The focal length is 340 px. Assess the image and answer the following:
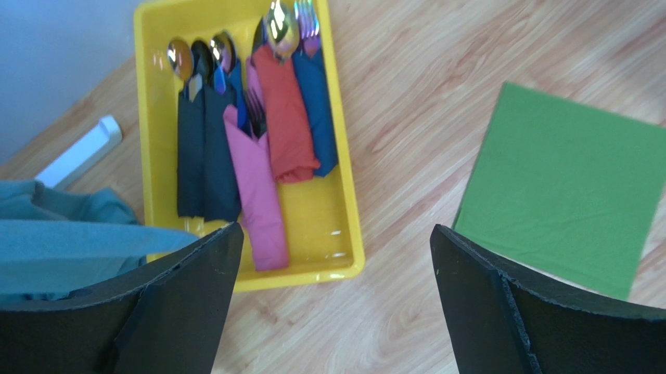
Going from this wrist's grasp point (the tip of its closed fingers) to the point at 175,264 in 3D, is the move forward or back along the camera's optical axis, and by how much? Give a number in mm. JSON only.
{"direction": "back", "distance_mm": 54}

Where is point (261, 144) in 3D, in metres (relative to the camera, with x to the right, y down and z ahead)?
(-0.092, -0.055, 0.410)

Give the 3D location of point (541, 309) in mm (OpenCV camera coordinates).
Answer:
(42, 25, 70)

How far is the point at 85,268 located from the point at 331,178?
0.881 feet

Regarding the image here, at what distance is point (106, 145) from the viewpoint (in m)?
0.461

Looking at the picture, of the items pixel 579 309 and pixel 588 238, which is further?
pixel 588 238

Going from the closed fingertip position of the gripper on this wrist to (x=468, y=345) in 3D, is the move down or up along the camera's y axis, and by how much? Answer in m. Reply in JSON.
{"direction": "down", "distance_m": 0.031}

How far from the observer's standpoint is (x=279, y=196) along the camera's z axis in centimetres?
43.4

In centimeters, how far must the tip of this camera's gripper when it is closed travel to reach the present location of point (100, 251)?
20.5

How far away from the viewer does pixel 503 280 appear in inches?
3.43

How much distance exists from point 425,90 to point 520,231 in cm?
20.4

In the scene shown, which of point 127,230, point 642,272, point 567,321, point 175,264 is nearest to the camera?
point 567,321

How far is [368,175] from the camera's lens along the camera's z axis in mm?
424

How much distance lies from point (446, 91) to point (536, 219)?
0.187 meters

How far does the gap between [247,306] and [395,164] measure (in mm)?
258

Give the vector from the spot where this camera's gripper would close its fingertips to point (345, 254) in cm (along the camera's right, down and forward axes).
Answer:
(1.0, 6.0, 26.2)

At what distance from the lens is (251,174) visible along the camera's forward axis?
402 mm

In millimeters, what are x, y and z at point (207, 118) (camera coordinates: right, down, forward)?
(-165, -91, 427)

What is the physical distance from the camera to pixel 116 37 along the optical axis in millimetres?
460

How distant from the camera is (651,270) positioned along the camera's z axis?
36.7cm

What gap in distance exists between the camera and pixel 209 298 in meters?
0.112

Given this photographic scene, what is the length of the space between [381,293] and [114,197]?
1.243 feet

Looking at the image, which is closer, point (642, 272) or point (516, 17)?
point (642, 272)

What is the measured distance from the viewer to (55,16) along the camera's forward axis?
0.399 m

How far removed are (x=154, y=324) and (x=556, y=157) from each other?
441 millimetres

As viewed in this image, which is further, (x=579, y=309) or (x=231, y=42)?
(x=231, y=42)

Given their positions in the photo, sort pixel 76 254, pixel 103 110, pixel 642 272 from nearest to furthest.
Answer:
pixel 76 254, pixel 642 272, pixel 103 110
